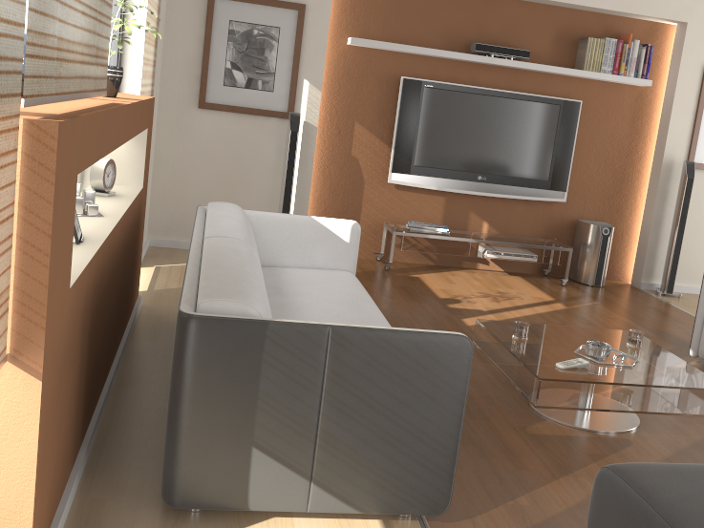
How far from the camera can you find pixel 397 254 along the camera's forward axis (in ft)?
23.9

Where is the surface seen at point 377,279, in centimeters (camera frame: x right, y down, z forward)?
(20, 12, 647)

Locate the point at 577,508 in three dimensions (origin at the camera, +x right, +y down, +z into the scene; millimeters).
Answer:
(807, 875, 3028)

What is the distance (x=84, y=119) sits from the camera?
2.30 meters

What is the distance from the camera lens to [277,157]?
6.69 meters

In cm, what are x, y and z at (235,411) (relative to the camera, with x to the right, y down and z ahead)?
(-35, 44, 256)

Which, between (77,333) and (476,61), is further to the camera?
(476,61)

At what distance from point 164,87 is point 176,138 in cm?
40

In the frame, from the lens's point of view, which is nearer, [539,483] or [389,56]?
[539,483]

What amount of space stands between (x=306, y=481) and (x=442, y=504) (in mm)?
455

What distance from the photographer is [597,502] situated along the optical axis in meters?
2.64

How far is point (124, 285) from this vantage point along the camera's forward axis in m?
3.99

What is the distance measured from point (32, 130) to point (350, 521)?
157 centimetres

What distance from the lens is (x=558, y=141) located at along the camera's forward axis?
7.18 m

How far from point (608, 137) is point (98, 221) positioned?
5.21 metres

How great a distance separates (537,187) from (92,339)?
5.04 metres

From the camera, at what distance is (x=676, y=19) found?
6944mm

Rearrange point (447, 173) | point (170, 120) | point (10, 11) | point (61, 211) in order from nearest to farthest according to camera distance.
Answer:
1. point (10, 11)
2. point (61, 211)
3. point (170, 120)
4. point (447, 173)

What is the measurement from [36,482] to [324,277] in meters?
2.52

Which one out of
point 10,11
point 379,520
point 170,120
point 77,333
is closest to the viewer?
point 10,11

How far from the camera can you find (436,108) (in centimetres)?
696

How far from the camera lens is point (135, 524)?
259 cm

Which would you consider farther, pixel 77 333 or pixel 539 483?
pixel 539 483
